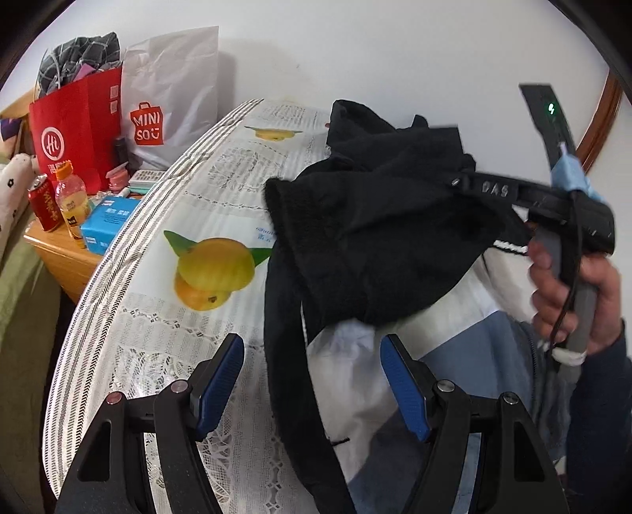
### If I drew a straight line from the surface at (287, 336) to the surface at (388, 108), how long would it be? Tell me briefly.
About 21.4 inches apart.

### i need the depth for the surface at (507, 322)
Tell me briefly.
Roughly 7.0 inches.

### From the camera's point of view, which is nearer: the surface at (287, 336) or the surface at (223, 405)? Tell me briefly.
Closer: the surface at (223, 405)

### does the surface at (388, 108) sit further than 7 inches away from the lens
Yes.

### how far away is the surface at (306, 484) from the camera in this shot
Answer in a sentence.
It's 3.4 inches away.

